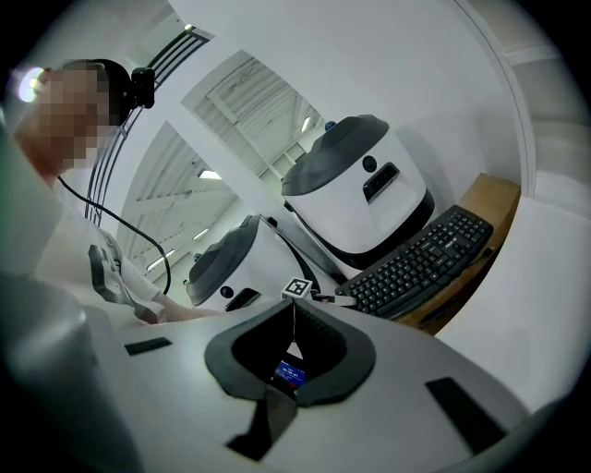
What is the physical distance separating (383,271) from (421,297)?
0.384 ft

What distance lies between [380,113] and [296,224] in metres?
0.952

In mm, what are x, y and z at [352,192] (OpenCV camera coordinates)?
(170, -125, 407)

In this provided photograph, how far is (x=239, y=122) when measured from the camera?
2005mm

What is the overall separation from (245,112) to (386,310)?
2.978m

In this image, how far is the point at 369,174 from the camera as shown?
0.389m

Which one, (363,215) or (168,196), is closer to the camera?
(363,215)

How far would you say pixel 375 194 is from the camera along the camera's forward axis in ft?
1.332

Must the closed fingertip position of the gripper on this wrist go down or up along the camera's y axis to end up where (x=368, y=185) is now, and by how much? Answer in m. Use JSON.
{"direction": "up", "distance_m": 0.202}

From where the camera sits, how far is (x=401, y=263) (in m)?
0.306

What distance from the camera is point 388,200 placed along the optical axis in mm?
422

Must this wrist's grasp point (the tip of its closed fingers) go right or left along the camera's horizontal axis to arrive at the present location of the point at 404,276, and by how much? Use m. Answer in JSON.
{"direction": "right", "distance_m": 0.264}

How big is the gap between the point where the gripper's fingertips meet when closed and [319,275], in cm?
64.5

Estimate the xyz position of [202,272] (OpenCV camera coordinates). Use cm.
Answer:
(-34.9, 14.4, 45.4)

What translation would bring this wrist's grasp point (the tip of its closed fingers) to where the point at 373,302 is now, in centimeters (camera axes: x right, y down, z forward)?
(19.3, 11.6, 19.0)

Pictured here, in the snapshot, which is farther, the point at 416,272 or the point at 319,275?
the point at 319,275

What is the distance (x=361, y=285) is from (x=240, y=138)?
11.143 feet

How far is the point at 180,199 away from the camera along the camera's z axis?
2532 mm

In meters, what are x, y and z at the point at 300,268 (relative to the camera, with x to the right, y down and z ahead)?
(0.016, 0.160, 0.625)

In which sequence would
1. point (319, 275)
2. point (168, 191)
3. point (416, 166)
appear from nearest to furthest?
point (416, 166) → point (319, 275) → point (168, 191)

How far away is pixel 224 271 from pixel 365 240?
0.506 meters

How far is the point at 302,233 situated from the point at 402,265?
3.093 feet

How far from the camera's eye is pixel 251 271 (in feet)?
1.617

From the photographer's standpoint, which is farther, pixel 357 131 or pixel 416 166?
pixel 416 166

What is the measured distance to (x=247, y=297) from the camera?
50.1 centimetres

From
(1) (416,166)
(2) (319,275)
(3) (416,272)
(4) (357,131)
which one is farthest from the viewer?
(2) (319,275)

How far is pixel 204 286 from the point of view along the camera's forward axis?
452 millimetres
